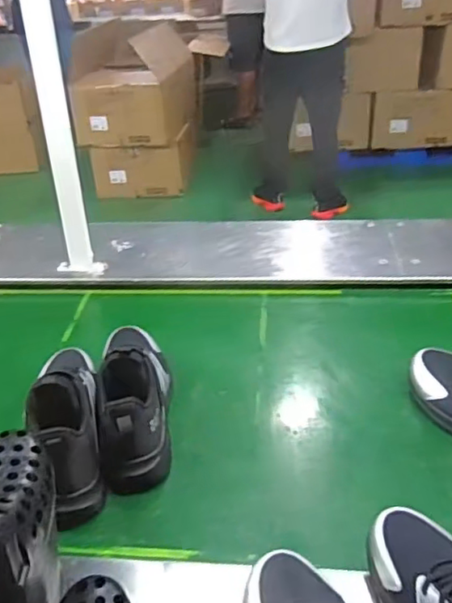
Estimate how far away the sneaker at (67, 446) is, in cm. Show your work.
Opposite edges: (55, 352), (72, 528)
Real size across the view ≈ 22.8 cm
Apparent size = √((72 − 55)² + (528 − 352)²) = 177 px
Focal length ≈ 590 px
Distance = focal length × real size ÷ apparent size = 590 × 22.8 ÷ 177 = 76.0 cm
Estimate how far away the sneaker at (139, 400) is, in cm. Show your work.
Opposite edges: (134, 325), (133, 494)
Real size across the view ≈ 22.8 cm
Apparent size = √((134 − 133)² + (494 − 325)²) = 169 px
Distance = focal length × real size ÷ apparent size = 590 × 22.8 ÷ 169 = 79.6 cm
